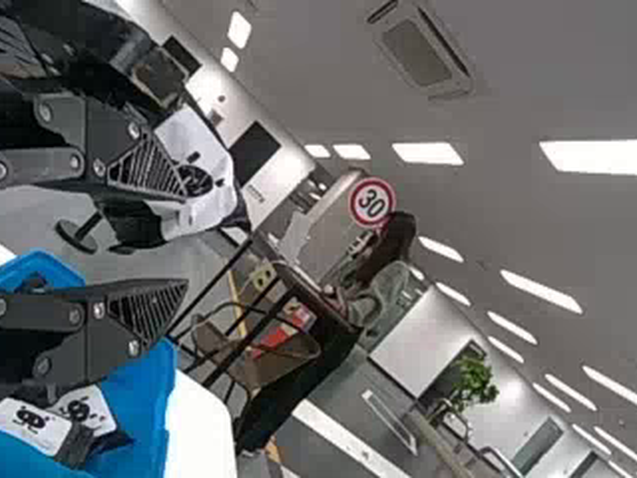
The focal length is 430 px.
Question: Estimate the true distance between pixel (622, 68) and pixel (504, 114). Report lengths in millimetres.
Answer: 973 millimetres

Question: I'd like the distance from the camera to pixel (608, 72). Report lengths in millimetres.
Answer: 2188 millimetres

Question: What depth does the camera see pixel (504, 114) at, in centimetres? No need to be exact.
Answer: 307 centimetres

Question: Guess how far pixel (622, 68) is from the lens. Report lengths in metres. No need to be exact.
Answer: 2.11 metres

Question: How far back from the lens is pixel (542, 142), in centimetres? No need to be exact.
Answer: 297 centimetres

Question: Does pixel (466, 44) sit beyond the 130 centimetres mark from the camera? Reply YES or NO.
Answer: YES

